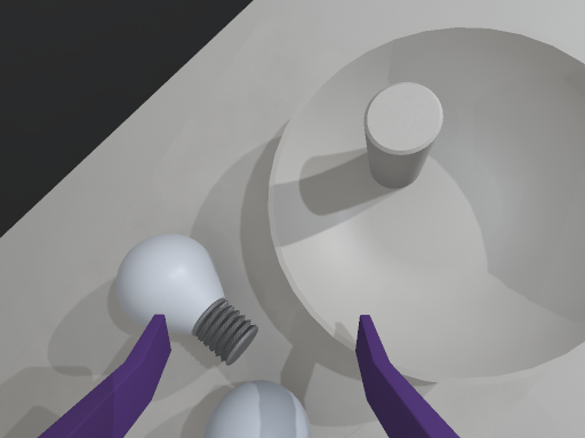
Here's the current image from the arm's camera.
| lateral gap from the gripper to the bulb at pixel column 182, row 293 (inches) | left by 1.7 |
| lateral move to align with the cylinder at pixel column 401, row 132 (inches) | right by 2.2 |
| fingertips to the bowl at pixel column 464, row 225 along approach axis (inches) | 2.0 |
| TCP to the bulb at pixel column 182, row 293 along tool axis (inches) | 1.1 |
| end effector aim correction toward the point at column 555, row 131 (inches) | right by 5.6, then up by 3.0 |
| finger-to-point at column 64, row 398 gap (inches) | 7.5 |
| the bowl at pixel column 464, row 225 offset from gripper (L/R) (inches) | right by 4.2 |
